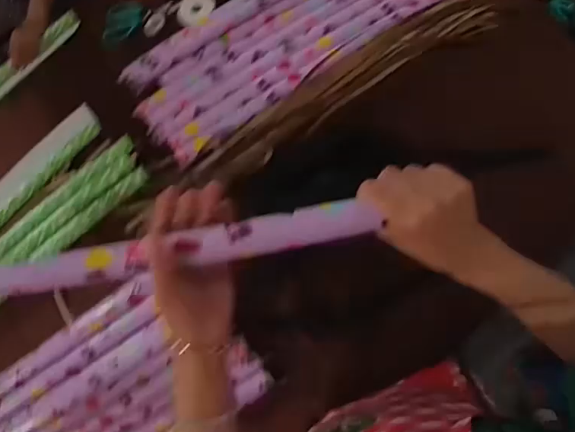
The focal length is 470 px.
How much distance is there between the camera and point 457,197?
0.366 metres

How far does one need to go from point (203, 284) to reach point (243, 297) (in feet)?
0.851

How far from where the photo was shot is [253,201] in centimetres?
69.8

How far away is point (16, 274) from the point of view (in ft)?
1.229

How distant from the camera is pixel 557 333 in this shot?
1.176 feet

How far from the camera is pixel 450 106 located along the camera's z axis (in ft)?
2.312

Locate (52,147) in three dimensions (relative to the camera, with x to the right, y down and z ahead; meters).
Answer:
(-0.425, -0.115, 0.759)

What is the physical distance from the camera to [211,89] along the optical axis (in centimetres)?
74.5

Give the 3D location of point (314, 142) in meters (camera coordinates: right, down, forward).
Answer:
(0.042, -0.113, 0.710)

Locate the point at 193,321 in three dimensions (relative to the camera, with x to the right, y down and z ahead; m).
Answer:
(-0.080, 0.090, 0.386)

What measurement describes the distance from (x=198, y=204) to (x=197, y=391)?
16.8 cm

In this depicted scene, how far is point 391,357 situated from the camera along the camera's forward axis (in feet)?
2.070

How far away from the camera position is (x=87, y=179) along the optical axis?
730mm

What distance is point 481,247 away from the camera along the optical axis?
38.1 cm
